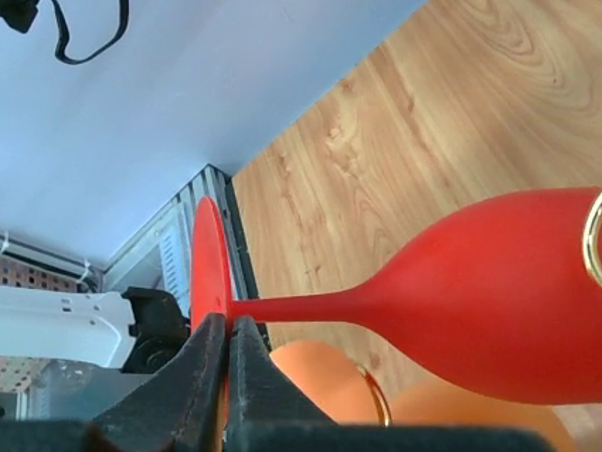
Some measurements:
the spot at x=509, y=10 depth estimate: 56 cm
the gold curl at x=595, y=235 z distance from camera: 16 cm
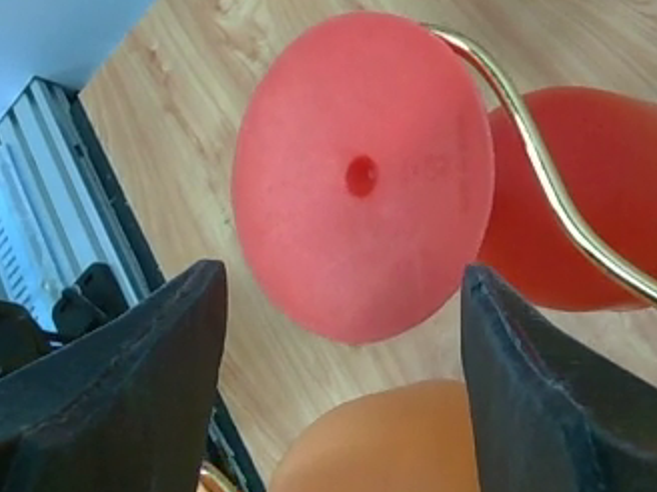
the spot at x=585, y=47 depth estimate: 43 cm
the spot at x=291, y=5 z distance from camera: 56 cm
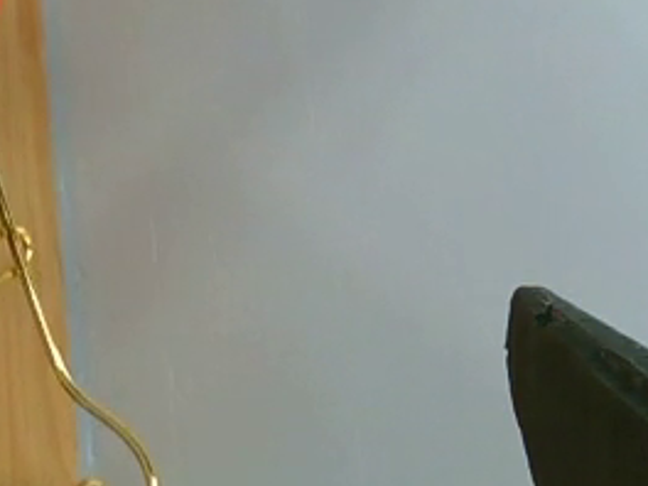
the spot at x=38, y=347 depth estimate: 74 cm
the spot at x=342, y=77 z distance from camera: 70 cm
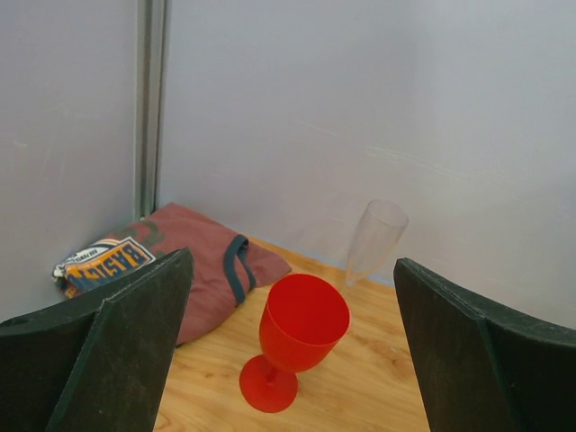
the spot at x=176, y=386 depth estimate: 41 cm
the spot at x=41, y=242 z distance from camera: 42 cm
